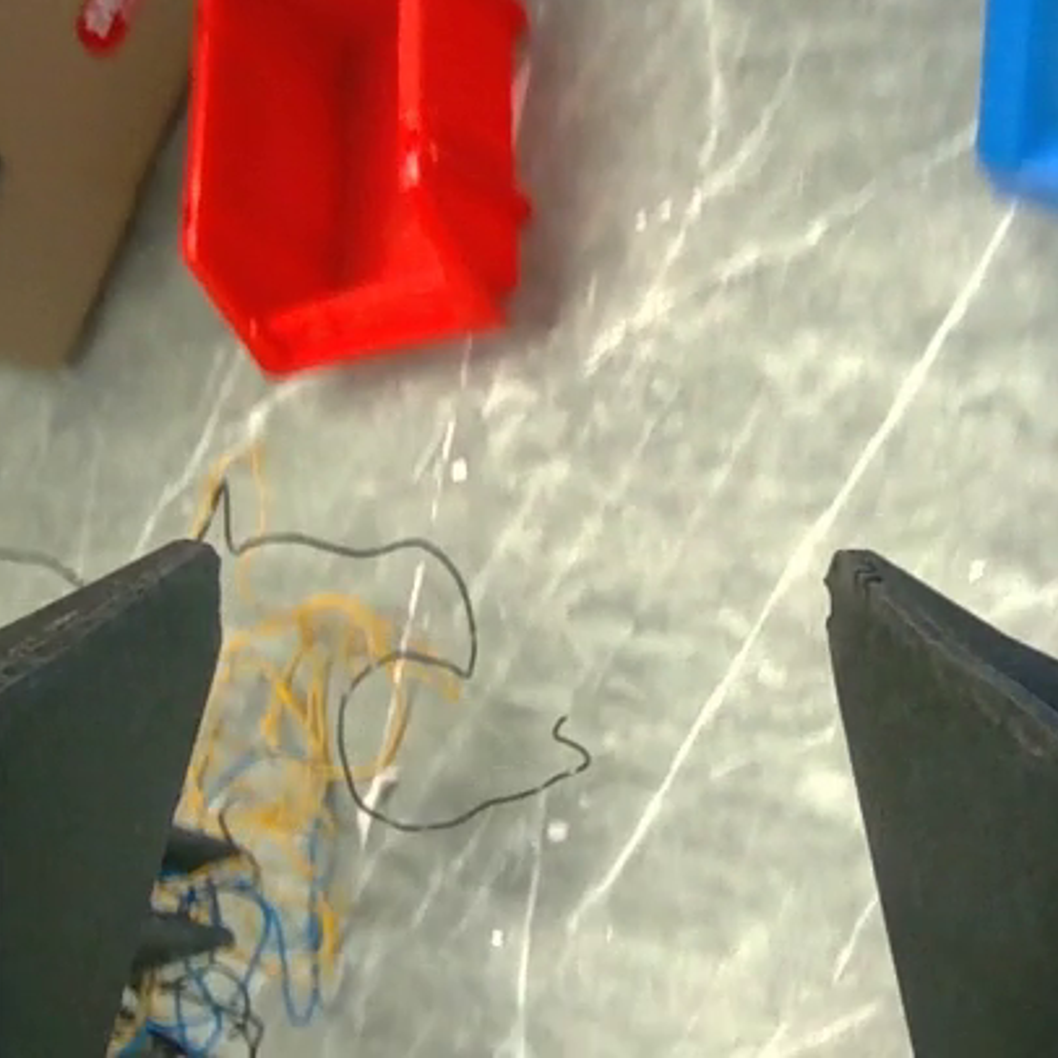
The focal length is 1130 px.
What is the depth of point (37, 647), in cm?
10.2
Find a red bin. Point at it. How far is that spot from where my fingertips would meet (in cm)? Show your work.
Where the fingertips would meet: at (518, 569), depth ≈ 14.9 cm
Red bin: at (353, 209), depth ≈ 51.5 cm
Ahead = object depth − fingertip depth = 51.5 − 14.9 = 36.6 cm
Right of the fingertips ≈ -9.0 cm
Down from the fingertips ≈ -11.8 cm
Straight-line distance = √(ahead² + right² + down²) = √(36.6² + (-9.0)² + (-11.8)²) = 39.5 cm
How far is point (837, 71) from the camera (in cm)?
40.5
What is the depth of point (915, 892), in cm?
11.1
